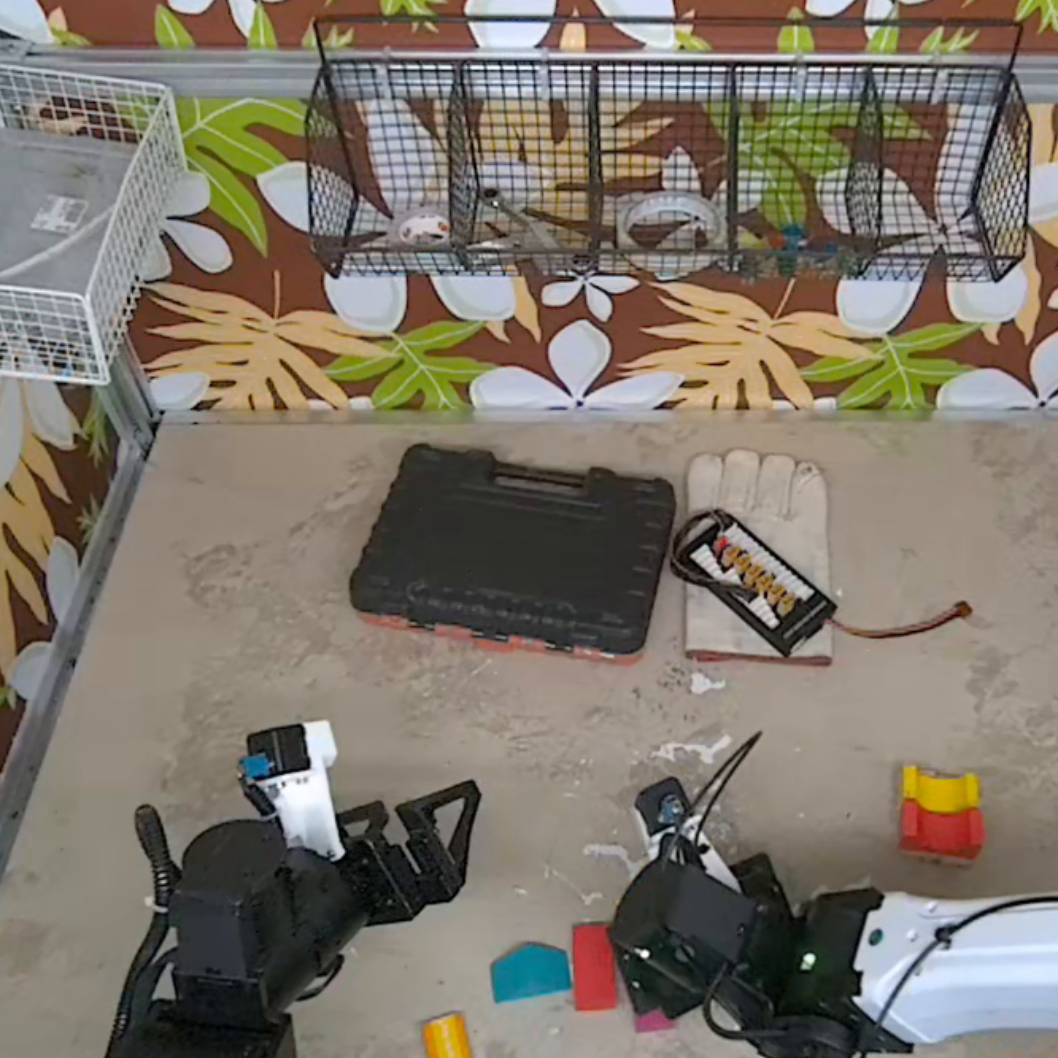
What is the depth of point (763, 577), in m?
1.06
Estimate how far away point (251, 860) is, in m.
0.65
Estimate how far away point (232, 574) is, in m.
1.10
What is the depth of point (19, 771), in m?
1.03
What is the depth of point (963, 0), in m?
0.92
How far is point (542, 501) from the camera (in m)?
1.09
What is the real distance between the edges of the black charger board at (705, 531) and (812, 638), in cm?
13.8
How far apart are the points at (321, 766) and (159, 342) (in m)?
0.63
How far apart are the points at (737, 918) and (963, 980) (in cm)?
14.9
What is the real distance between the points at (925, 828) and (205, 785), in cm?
58.5
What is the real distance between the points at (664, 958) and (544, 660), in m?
0.40
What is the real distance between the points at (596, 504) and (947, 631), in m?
0.34
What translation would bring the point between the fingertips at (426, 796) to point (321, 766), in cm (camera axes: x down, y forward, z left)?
-3.8, -8.3, 5.3
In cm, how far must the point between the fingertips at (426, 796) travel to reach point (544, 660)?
21.5
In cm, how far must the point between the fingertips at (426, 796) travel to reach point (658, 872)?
22.1
